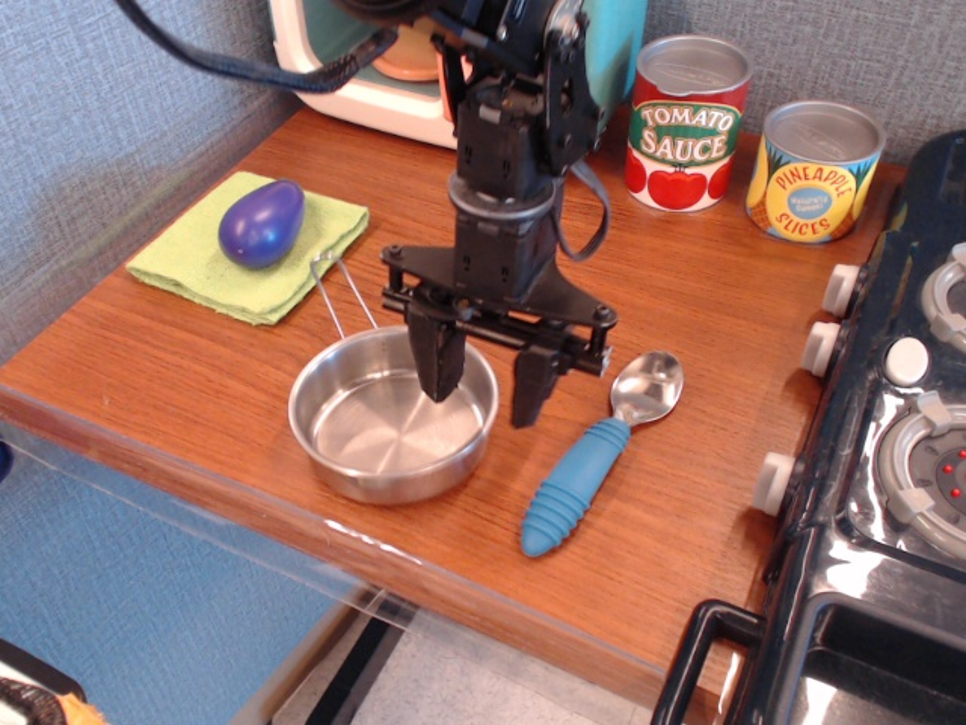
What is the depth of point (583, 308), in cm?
36.3
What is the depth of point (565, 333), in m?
0.370
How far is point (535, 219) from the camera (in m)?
0.351
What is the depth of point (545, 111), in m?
0.308
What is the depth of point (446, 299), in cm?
39.3
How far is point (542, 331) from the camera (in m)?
0.372
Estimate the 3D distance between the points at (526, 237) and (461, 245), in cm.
2.7
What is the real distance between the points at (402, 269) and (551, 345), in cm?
7.4
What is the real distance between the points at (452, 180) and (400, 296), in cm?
6.9
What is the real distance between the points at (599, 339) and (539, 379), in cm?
3.0
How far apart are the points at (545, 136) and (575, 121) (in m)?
0.018
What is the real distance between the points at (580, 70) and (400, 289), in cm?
12.8
